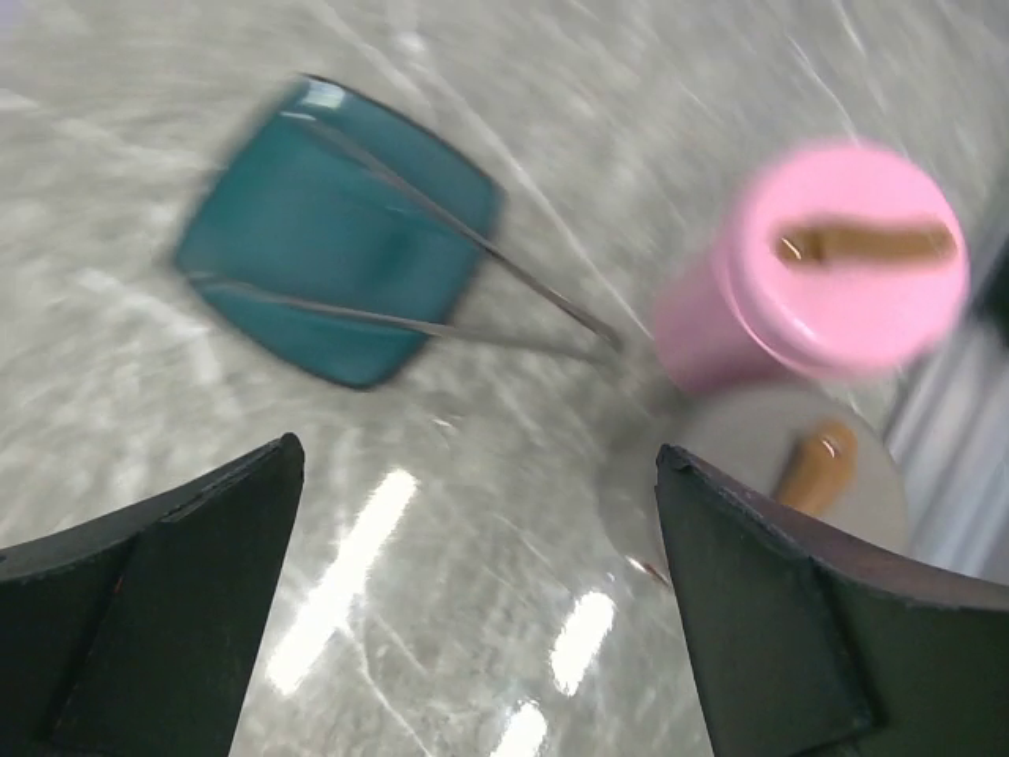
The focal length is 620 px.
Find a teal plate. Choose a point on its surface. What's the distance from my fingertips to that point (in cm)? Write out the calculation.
Where the fingertips would meet: pixel (477, 456), depth: about 14.9 cm
Teal plate: pixel (300, 221), depth: about 42.1 cm
Ahead = object depth - fingertip depth = 42.1 - 14.9 = 27.2 cm
Right of the fingertips: about -13.2 cm
Down from the fingertips: about -12.8 cm
Straight-line distance = sqrt(ahead^2 + right^2 + down^2) = sqrt(27.2^2 + (-13.2)^2 + (-12.8)^2) = 32.8 cm
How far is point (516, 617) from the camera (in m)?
0.40
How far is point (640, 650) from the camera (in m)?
0.40
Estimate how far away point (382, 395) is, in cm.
41.9
